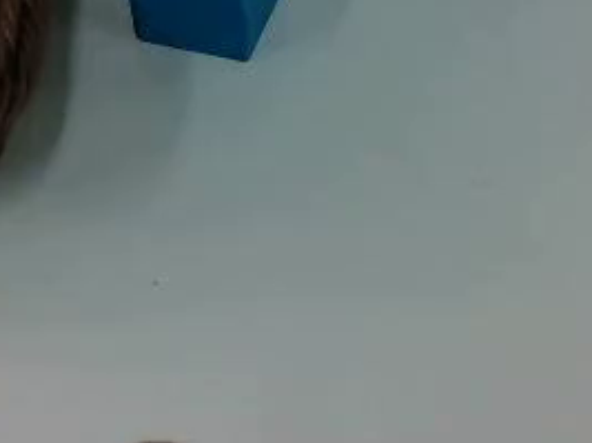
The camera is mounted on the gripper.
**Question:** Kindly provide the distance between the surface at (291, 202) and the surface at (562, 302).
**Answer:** Roughly 10.2 cm.

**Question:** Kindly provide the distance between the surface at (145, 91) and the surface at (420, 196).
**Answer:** Roughly 11.9 cm.

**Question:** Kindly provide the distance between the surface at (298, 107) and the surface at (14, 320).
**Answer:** Roughly 13.7 cm.

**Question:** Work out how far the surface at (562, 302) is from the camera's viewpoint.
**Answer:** Roughly 46.1 cm.

